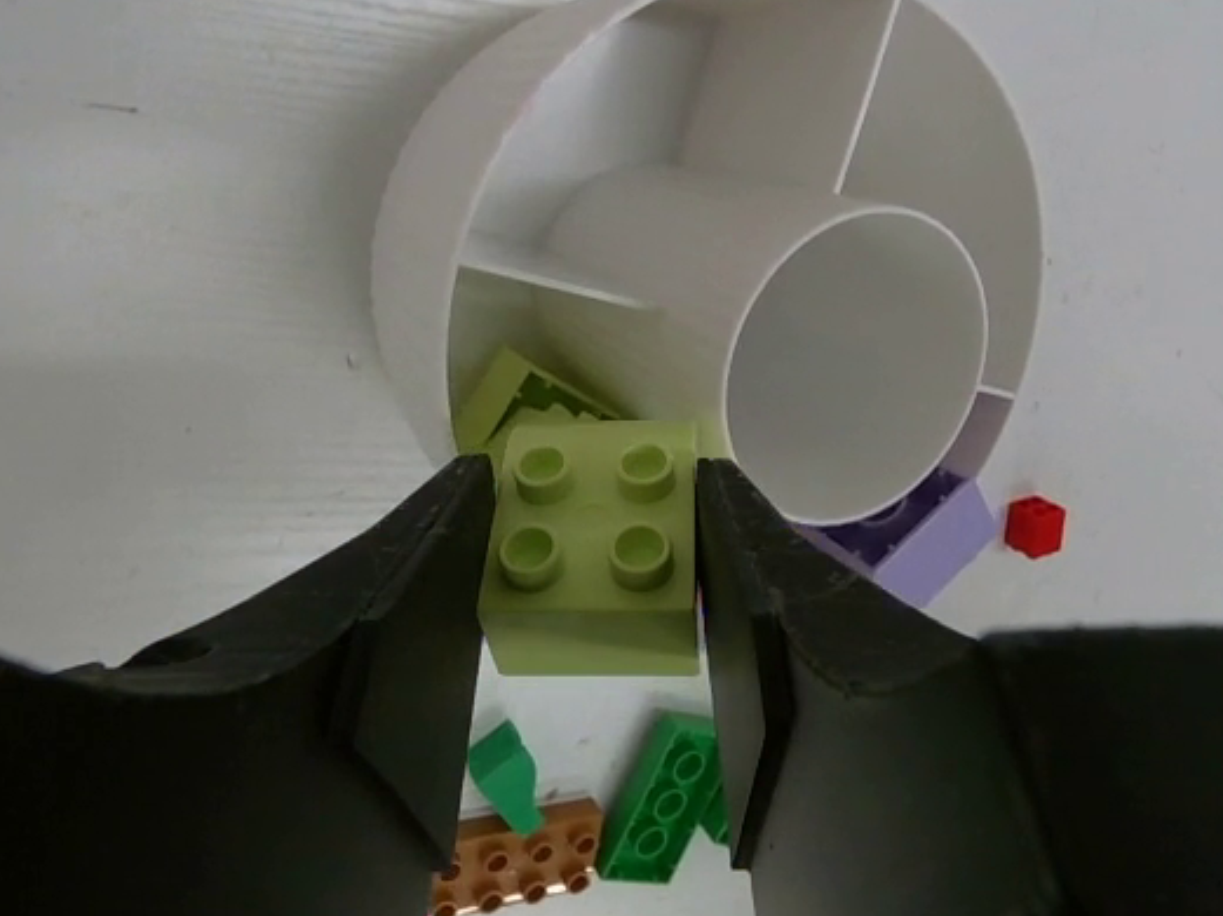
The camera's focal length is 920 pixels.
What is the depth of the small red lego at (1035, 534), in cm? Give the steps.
True size ≈ 2.5 cm
Edges: (1035, 496), (1035, 557)
Apparent size = 557 - 496 = 61 px
Distance = focal length × true size / apparent size = 920 × 2.5 / 61 = 37.7 cm
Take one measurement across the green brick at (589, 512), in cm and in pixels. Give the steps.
True size ≈ 3.9 cm
Edges: (589, 423), (589, 672)
Apparent size = 672 - 423 = 249 px
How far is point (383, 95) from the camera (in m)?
0.233
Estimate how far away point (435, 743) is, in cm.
10.3
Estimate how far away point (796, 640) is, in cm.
7.4
